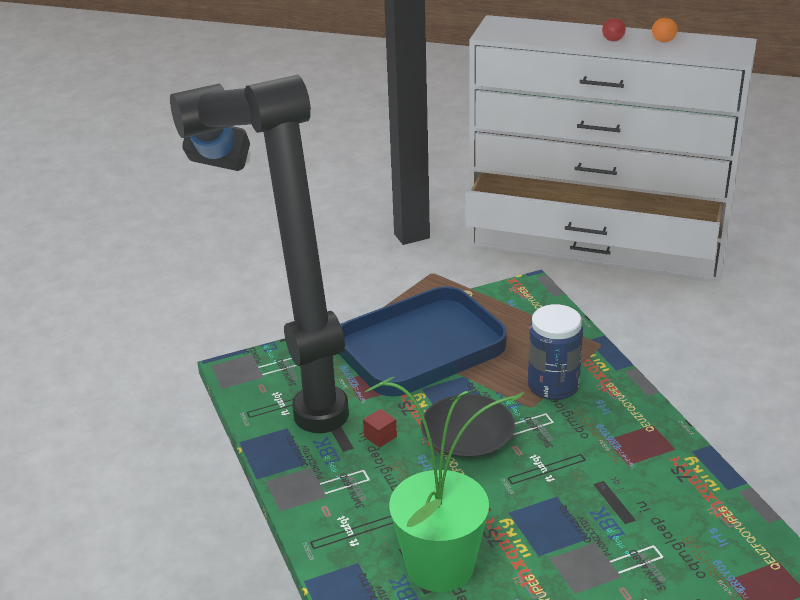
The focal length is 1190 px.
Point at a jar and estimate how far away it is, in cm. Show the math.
Position in the image: (555, 352)
Endpoints: (553, 399), (557, 304)
Size in pixels = sqrt((557 - 553)**2 + (399 - 304)**2) = 95 px
Physical size ~ 15.1 cm
Depth = focal length * physical size / size in pixels = 1190 * 15.1 / 95 = 189.1 cm
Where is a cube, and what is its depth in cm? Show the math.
Position in the image: (380, 428)
Endpoints: (371, 414), (388, 441)
Size in pixels = sqrt((388 - 371)**2 + (441 - 414)**2) = 32 px
Physical size ~ 4.9 cm
Depth = focal length * physical size / size in pixels = 1190 * 4.9 / 32 = 182.2 cm
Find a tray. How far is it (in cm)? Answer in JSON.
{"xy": [422, 340], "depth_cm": 203.0}
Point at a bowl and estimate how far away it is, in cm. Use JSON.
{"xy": [477, 434], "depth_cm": 182.6}
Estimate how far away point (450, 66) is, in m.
4.873
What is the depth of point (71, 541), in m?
2.747
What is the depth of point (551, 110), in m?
3.374
